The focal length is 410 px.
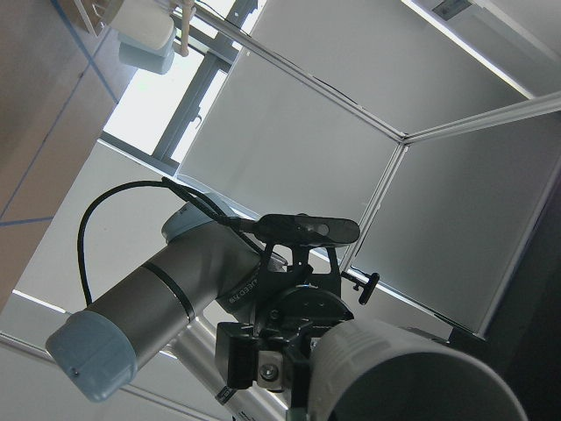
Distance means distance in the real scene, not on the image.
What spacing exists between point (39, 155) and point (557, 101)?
1.12m

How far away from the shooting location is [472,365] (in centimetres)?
18.4

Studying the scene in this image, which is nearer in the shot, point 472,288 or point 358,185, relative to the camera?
point 358,185

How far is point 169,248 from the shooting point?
44.4cm

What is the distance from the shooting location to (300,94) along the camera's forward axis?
259.8 cm

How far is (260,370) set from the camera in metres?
0.22

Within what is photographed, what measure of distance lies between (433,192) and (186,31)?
2.44m

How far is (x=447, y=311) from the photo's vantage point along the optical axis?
288.4 cm

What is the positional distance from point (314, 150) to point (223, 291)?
2258 mm

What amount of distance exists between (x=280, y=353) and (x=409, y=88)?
9.497 ft

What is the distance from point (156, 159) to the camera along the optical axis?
8.470 ft

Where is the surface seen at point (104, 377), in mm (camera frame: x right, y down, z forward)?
(-156, 146, 360)

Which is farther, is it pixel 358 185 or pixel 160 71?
pixel 358 185

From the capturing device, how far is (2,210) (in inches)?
32.62

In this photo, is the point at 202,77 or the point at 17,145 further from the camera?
the point at 202,77

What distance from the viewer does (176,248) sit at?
0.44 meters

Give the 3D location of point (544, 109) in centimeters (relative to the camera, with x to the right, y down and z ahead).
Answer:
(59.8, -23.5, 92.0)

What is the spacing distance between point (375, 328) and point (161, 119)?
261.5 cm

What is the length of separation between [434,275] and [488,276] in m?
0.43

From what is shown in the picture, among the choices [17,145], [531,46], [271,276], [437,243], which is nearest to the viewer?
[271,276]

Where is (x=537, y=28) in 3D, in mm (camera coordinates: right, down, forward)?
(1481, -1063, 2334)

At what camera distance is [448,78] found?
2.87 metres

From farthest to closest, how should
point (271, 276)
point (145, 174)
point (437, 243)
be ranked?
1. point (437, 243)
2. point (145, 174)
3. point (271, 276)
